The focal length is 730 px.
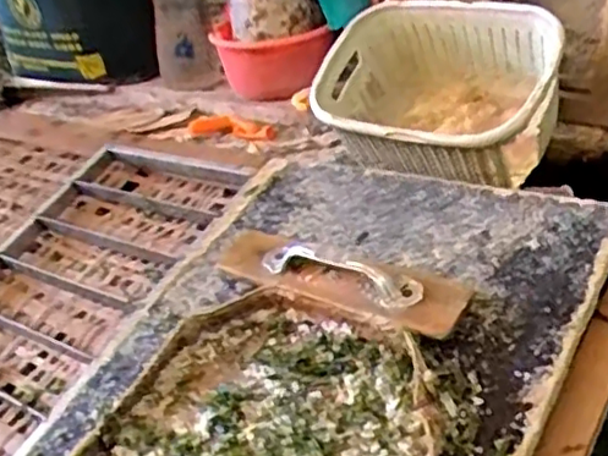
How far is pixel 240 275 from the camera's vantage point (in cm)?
63.4

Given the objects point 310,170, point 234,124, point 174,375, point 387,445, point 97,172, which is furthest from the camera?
point 234,124

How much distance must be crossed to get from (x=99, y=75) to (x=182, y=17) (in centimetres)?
17.9

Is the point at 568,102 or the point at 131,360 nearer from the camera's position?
the point at 131,360

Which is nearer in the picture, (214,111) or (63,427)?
(63,427)

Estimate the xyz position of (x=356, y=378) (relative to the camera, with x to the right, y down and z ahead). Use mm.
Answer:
(37, 107, 521)

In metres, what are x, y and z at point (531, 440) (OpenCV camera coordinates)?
(0.142, 0.133, 0.461)

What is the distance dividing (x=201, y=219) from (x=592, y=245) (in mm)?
382

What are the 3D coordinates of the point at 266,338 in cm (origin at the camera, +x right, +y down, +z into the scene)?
(-3.0, 8.7, 57.8)

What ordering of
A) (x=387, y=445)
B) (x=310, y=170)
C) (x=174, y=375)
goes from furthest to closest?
(x=310, y=170), (x=174, y=375), (x=387, y=445)

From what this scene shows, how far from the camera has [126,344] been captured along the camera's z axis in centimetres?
63.0

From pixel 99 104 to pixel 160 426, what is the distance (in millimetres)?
794

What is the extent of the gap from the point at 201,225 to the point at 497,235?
30.9 cm

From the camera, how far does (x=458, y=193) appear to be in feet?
2.117

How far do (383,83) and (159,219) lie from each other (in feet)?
1.052

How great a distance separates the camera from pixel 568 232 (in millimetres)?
575

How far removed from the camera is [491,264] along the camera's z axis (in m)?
0.578

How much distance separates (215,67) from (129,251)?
0.499 m

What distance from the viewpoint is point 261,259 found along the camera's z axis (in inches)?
24.79

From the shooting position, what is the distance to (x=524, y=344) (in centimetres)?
51.1

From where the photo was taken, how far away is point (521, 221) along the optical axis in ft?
1.961

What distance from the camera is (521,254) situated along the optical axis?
57.2 cm

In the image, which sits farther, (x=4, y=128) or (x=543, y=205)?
(x=4, y=128)
